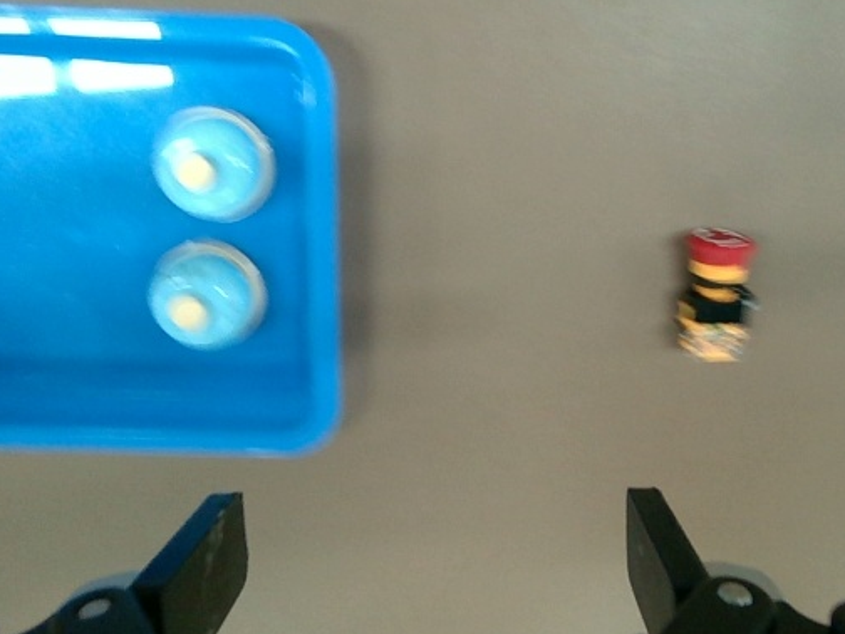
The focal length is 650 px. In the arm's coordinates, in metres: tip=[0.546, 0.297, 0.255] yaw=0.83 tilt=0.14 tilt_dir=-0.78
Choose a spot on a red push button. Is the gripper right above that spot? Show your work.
Red push button: at (716, 297)
Going straight down, the gripper lands at: (459, 255)
Gap right in the picture: about 0.158 m
Gap up in the picture: about -0.023 m
Picture right, in the arm's axes = (cos(yaw), sin(yaw)) = (cos(0.83), sin(0.83)) = (0.675, 0.738)
Picture up, in the arm's axes = (-sin(yaw), cos(yaw)) = (-0.738, 0.675)
Move = gap right * picture right + gap up * picture up = 0.158 * (0.675, 0.738) + (-0.023) * (-0.738, 0.675) = (0.124, 0.101) m
New position = tip + move = (0.546, 0.297) + (0.124, 0.101) = (0.670, 0.398) m
Distance to move = sqrt(0.124^2 + 0.101^2) = 0.160 m
Lined up (within 0.02 m)? 0.160 >= 0.02, so no
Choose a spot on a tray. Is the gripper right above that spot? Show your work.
Tray: at (54, 297)
Going straight down, the gripper lands at: (459, 255)
Gap right in the picture: about -0.261 m
Gap up in the picture: about -0.023 m
Picture right, in the arm's axes = (cos(yaw), sin(yaw)) = (cos(0.83), sin(0.83)) = (0.675, 0.738)
Picture up, in the arm's axes = (-sin(yaw), cos(yaw)) = (-0.738, 0.675)
Move = gap right * picture right + gap up * picture up = -0.261 * (0.675, 0.738) + (-0.023) * (-0.738, 0.675) = (-0.159, -0.208) m
New position = tip + move = (0.546, 0.297) + (-0.159, -0.208) = (0.387, 0.089) m
Distance to move = sqrt((-0.159)^2 + (-0.208)^2) = 0.262 m
Lined up (within 0.02 m)? 0.262 >= 0.02, so no
